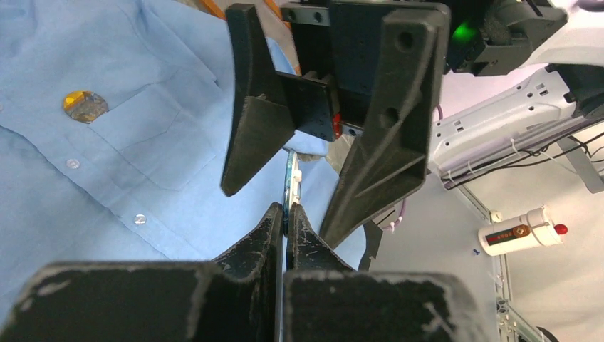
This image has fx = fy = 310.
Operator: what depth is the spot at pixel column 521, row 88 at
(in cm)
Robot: The spot at pixel column 521, row 88 sits about 40 cm away.
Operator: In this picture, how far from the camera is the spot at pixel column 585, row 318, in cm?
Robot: Roughly 138 cm.
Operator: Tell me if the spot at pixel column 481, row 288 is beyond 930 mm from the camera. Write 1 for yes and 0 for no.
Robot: 0
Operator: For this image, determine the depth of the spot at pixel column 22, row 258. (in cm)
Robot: Around 26 cm.
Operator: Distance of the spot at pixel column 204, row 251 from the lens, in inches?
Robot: That's 14 in.
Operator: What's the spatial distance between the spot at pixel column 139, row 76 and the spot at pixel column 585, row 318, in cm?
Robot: It comes to 196 cm.
